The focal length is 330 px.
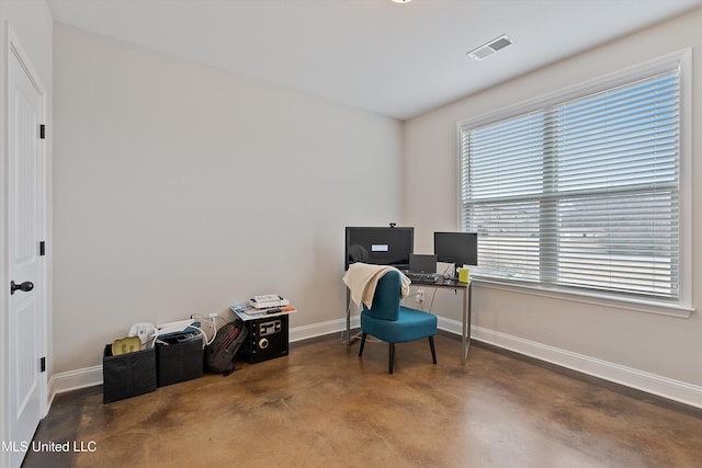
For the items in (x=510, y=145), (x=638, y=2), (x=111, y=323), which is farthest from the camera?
(x=510, y=145)

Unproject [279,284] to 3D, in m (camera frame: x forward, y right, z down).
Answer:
(3.61, -0.78, 0.55)

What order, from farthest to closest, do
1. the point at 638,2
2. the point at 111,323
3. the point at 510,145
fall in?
the point at 510,145
the point at 111,323
the point at 638,2

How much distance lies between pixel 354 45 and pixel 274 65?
0.84 meters

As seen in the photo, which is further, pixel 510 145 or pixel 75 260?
pixel 510 145

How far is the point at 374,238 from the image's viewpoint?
379 cm

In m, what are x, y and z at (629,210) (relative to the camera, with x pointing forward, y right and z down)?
(2.69, 2.25, -0.19)

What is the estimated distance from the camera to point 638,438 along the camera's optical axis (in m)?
1.99

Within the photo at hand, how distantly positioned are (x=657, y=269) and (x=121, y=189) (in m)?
4.30

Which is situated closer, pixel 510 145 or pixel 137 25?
pixel 137 25

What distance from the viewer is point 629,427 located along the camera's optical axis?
210 cm

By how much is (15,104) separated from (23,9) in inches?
22.4

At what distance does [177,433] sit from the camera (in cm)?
204

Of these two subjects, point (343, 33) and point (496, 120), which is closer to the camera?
point (343, 33)

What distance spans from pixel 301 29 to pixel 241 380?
9.41 ft

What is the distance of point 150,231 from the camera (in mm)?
2869

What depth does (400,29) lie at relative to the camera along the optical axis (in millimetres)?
2580

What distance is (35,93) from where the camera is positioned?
6.75ft

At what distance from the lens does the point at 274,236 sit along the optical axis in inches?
141

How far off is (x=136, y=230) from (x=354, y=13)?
245 cm

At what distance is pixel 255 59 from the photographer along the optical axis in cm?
305

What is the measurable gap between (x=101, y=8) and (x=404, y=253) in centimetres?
337

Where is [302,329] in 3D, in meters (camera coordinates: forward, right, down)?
(3.76, -0.55, 1.08)
